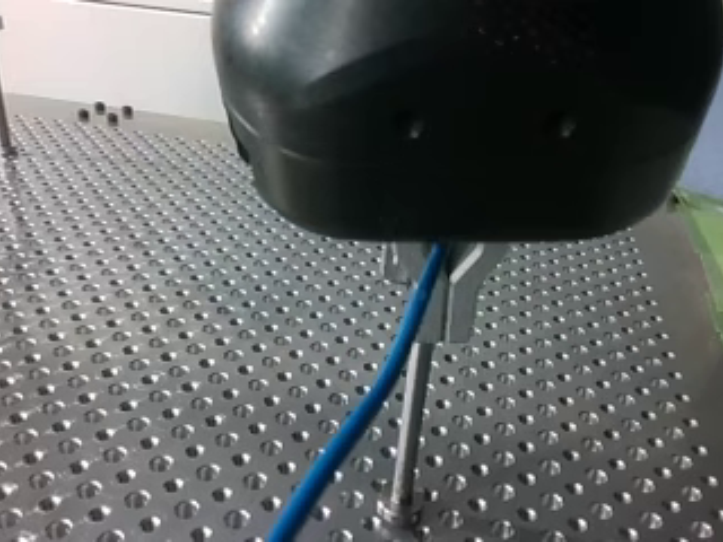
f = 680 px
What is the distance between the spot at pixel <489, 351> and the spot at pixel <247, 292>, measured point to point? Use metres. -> approximately 0.147 metres
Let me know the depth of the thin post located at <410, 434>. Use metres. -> approximately 0.248 metres
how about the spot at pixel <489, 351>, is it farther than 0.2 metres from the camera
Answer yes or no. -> yes
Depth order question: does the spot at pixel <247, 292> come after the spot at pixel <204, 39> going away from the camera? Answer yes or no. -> no
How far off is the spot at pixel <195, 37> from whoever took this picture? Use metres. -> approximately 1.137 metres
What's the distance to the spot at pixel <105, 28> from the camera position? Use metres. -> approximately 1.153 metres
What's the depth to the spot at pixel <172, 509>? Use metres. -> approximately 0.264 metres
